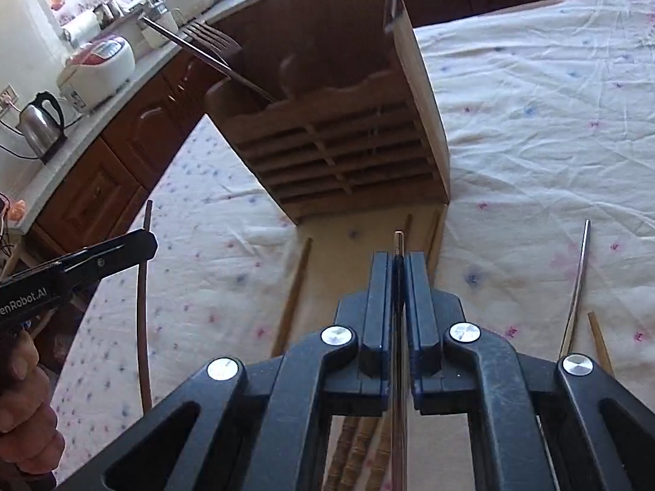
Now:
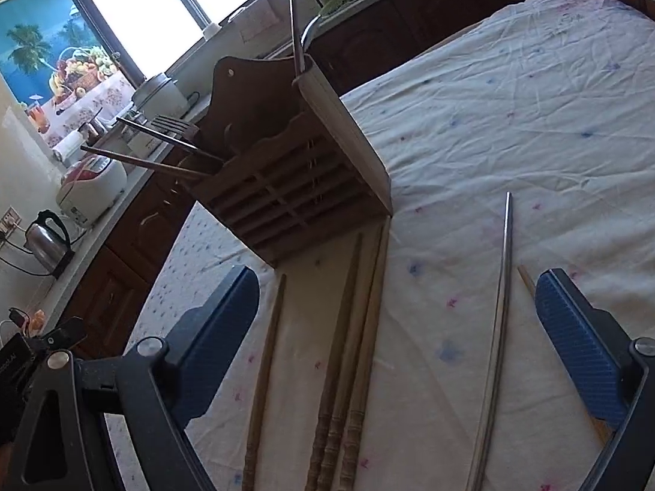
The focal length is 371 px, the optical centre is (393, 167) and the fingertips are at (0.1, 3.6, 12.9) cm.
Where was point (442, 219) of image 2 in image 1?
[510, 227]
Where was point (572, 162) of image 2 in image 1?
out of view
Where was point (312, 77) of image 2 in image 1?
[404, 28]
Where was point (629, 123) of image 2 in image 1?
out of view
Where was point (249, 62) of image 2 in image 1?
out of view
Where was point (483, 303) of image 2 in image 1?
[545, 341]
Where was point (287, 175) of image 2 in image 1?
[344, 136]
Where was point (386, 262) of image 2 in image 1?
[439, 260]
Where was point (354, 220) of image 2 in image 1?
[405, 198]
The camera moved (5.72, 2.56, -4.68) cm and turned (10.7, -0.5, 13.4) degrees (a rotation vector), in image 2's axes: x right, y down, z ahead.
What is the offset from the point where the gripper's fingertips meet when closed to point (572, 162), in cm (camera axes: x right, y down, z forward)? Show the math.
In image 1: out of view, so can't triangulate
Depth ~ 24.7 cm
Right of the camera ~ 13.0 cm
Down from the camera ~ -0.4 cm
Offset = (right, down, depth) - fingertips = (13.0, -0.4, 24.7) - (0.1, 3.6, 12.9) = (12.9, -4.0, 11.8) cm
Is that point where the fingertips would close? no
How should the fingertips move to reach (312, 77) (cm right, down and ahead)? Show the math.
In image 1: (404, 28)
Lens distortion: small
Without the rotation = (404, 28) rotated by (-10.7, 0.5, -13.4) degrees = (384, 103)
Parallax in x = 384 - 312 = 72 px
Pixels from centre = 384 - 393 = -9 px
Depth = (focal length * move right - pixels from centre * move ahead) / parallax = (371 * 5.72 - (-9) * (-4.68)) / 72 = (2122.12 - 42.12) / 72 = 2080 / 72 = 28.9 cm
Right of the camera ~ -6.6 cm
Down from the camera ~ -7.3 cm
Offset = (right, down, depth) - fingertips = (-6.6, -7.3, 28.9) - (0.1, 3.6, 12.9) = (-6.7, -10.9, 16.0) cm
Is that point where the fingertips would close? no
